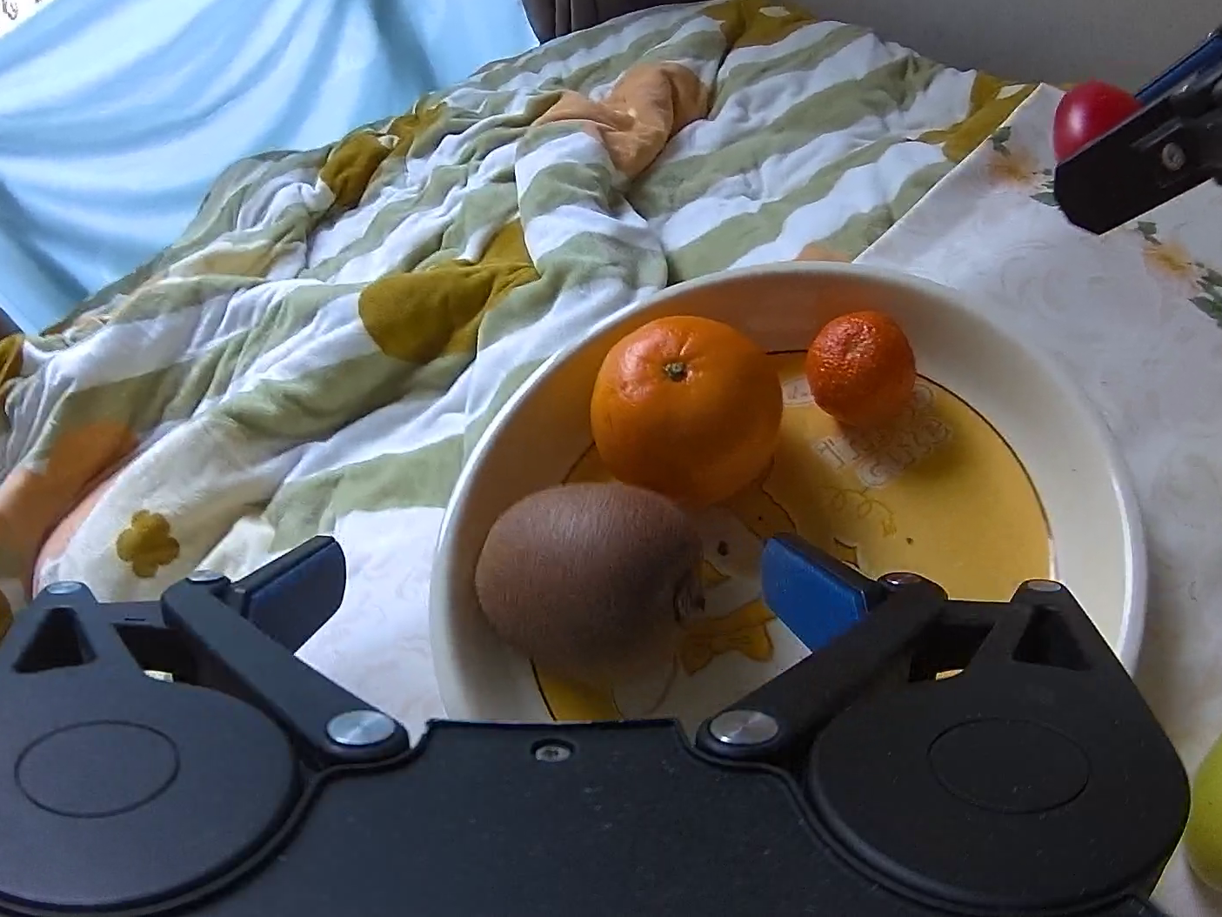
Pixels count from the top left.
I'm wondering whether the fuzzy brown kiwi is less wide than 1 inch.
No

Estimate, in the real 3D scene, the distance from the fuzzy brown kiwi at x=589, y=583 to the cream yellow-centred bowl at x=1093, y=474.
5.6 inches

